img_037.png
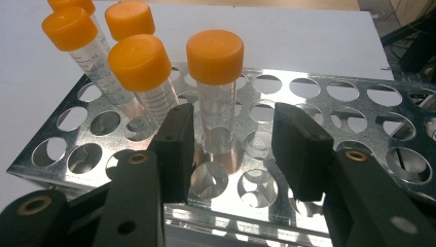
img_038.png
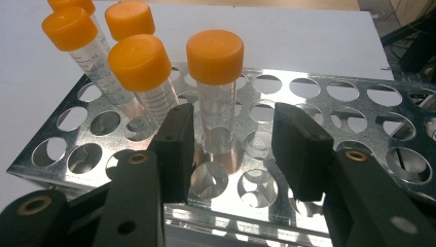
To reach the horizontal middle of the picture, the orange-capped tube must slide right.
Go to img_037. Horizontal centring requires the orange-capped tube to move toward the right.
